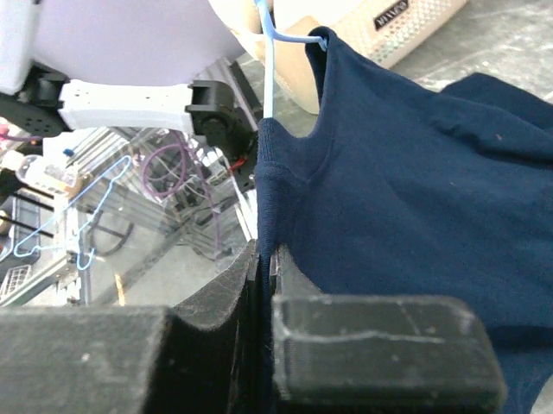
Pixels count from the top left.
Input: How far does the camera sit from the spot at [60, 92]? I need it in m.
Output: It's 0.489 m away.
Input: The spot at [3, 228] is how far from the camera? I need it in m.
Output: It's 2.417 m away.
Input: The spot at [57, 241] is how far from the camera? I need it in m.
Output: 0.824 m, roughly.
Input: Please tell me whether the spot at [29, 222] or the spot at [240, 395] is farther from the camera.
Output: Probably the spot at [29, 222].
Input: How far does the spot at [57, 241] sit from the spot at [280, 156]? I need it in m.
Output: About 0.872 m, straight-line.
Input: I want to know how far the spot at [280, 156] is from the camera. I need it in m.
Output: The depth is 0.159 m.
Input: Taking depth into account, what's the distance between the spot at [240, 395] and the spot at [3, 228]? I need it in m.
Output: Straight line: 3.088 m.
